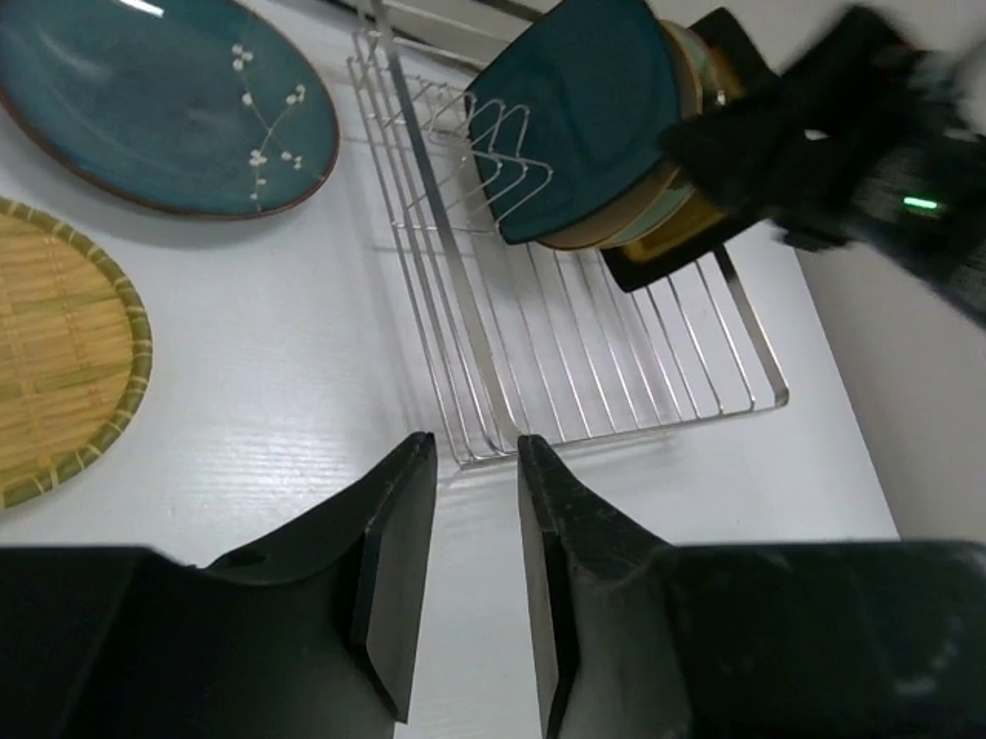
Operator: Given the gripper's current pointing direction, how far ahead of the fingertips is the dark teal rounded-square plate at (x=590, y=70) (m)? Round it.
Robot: About 0.40 metres.
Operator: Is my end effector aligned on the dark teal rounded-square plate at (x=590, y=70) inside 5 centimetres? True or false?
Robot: false
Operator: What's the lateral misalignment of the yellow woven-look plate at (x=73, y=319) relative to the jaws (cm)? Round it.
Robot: Probably 22 centimetres left.
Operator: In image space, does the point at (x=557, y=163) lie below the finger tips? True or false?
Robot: False.
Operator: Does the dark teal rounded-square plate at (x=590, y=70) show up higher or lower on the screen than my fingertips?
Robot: In the image, the dark teal rounded-square plate at (x=590, y=70) appears higher than the fingertips.
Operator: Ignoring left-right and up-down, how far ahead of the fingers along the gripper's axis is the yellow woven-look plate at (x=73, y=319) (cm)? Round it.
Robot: Still 15 centimetres.
